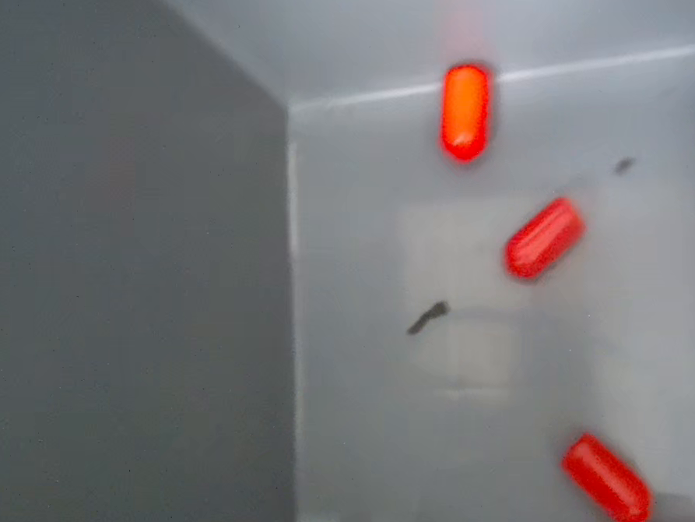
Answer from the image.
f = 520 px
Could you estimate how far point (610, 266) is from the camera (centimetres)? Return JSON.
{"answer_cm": 11.1}

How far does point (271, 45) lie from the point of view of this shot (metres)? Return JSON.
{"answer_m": 0.116}

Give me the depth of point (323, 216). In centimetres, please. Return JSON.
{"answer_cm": 13.5}

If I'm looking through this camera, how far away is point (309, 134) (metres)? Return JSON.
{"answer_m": 0.139}

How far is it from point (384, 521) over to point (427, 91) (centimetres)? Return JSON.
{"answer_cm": 9.7}

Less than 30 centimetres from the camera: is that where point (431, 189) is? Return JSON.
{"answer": true}

